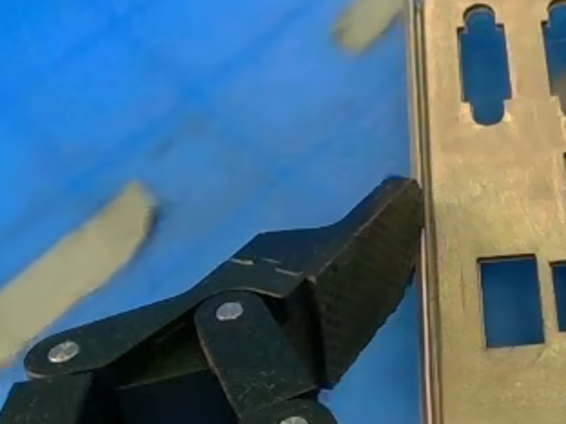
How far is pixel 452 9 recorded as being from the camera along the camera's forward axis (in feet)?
0.623

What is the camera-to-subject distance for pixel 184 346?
12.0 cm

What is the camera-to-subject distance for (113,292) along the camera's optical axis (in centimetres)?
20.1

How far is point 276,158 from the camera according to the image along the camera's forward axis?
204 millimetres

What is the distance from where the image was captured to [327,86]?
0.684 ft

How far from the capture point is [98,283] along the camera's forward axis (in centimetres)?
20.3

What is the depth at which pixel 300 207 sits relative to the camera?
0.197 m

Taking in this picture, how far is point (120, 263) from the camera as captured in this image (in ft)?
0.667

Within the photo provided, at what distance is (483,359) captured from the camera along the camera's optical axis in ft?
0.500

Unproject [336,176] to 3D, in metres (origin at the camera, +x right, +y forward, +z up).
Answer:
(0.014, 0.198, 0.009)

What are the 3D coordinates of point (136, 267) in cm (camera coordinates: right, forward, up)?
(-3.3, 20.2, -1.3)

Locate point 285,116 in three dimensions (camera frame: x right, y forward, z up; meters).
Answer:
(0.001, 0.208, 0.025)
